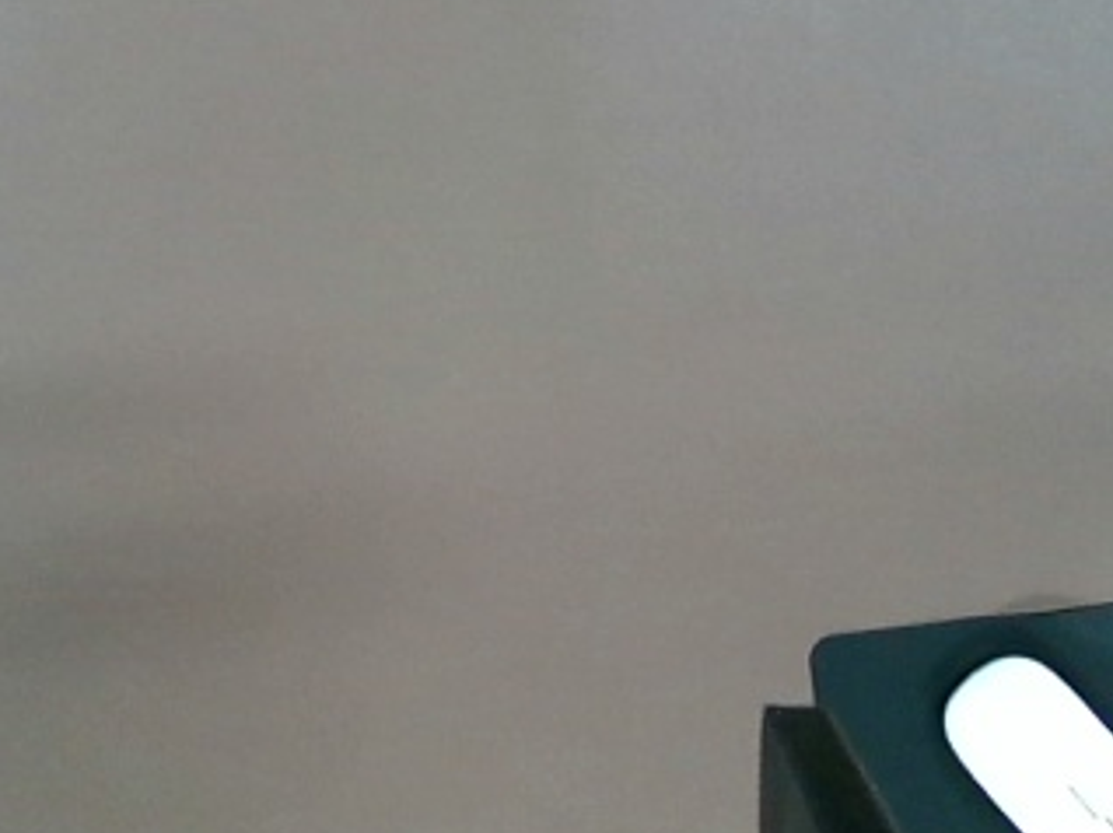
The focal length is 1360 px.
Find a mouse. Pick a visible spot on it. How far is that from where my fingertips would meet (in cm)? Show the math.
Where the fingertips would meet: pixel (366, 738), depth ≈ 16.4 cm
Mouse: pixel (1027, 736), depth ≈ 58.5 cm
Ahead = object depth − fingertip depth = 58.5 − 16.4 = 42.1 cm
Right of the fingertips ≈ 26.0 cm
Down from the fingertips ≈ 16.0 cm
Distance = √(ahead² + right² + down²) = √(42.1² + 26.0² + 16.0²) = 52.0 cm
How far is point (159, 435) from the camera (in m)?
0.594
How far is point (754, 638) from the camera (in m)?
0.598
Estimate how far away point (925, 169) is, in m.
0.578
